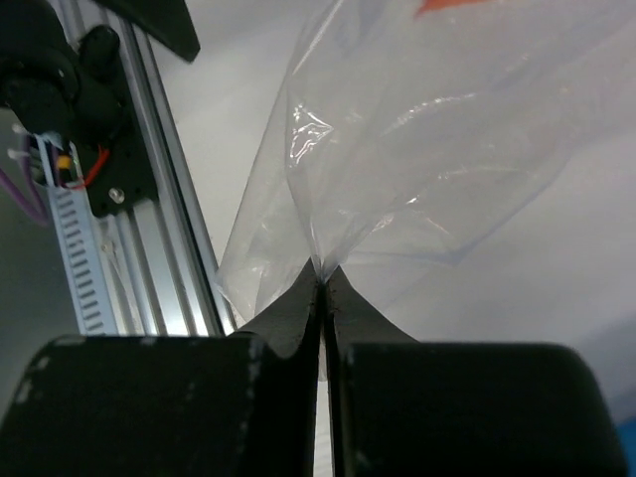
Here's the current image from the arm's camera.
Q: I want to know how far the bag located at <388, 149> is from the camera.
A: 38.9 centimeters.
Q: Work out whether the spot at <575, 194> or the spot at <281, 50> is the more distant one.
A: The spot at <281, 50>.
Q: Which is farther out, the spot at <122, 141> or the spot at <358, 308>?
A: The spot at <122, 141>.
Q: whats closer to the camera the spot at <153, 23> or the spot at <604, 165>
A: The spot at <153, 23>.
Q: Depth of the spot at <91, 188> from the viewer?
A: 40.5 centimeters.
Q: What is the Euclidean distance between the spot at <153, 23> and the bag located at <388, 149>?
A: 24.4 centimeters.
